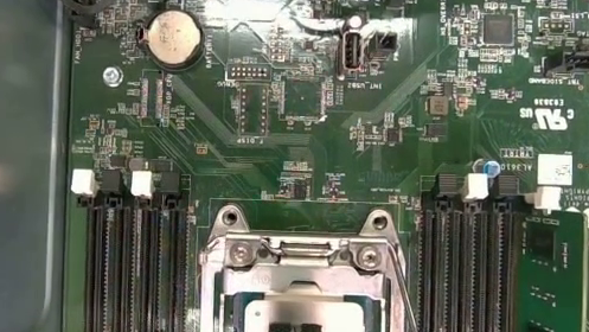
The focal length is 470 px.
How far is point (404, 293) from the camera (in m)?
0.173
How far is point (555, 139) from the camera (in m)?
0.177
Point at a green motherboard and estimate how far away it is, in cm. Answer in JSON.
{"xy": [338, 94], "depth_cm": 17.8}
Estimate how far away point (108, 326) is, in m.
0.174
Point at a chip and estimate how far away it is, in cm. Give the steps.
Pixel: (497, 25)
Edges: (482, 30), (513, 30)
Size in pixels = 513 - 482 = 31 px
Real size ~ 1.2 cm
Distance from the camera = focal length * real size / size in pixels = 470 * 1.2 / 31 = 18.2 cm
